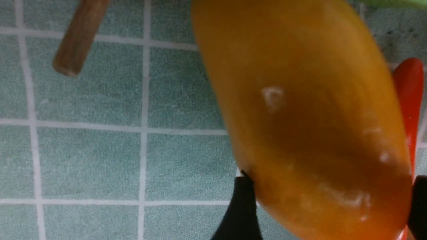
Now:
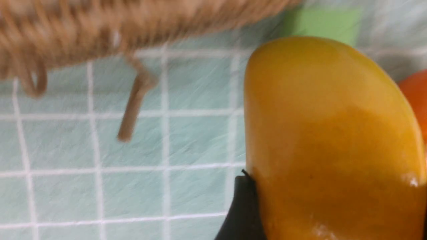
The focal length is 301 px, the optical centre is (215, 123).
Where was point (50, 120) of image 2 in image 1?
out of view
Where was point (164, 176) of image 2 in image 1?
[140, 143]
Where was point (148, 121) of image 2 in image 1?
[116, 52]
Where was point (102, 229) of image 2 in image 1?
[39, 213]
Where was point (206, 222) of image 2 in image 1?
[201, 212]
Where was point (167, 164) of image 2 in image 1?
[146, 125]
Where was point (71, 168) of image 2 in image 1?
out of view
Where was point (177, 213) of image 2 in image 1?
[157, 198]
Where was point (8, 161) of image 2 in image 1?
out of view
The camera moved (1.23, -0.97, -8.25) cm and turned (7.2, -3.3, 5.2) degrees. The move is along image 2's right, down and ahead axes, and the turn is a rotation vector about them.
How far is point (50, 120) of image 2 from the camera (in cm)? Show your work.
Match in image 1: out of view, so can't triangulate
Depth by eye ~ 21.2 cm
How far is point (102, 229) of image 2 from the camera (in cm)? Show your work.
Match in image 1: (39, 213)
Lens distortion: small
With the camera's turn undone = (39, 213) rotated by (-7.2, 3.3, -5.2) degrees = (64, 268)
Disparity in y = 268 - 229 = 39 px
Pixels from centre = 268 - 123 = 145 px
Depth = (focal length * move down - pixels from centre * move ahead) / disparity = (301 * (-0.97) - 145 * (-8.25)) / 39 = (-291.97 - (-1196.25)) / 39 = 904.28 / 39 = 23.2 cm
